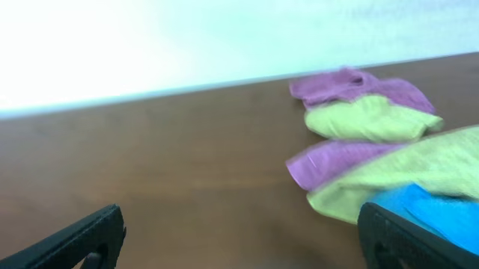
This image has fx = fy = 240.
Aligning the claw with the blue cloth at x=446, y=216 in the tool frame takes 7 inches to the right and 3 inches down.
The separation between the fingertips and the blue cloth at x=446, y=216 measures 8 inches.
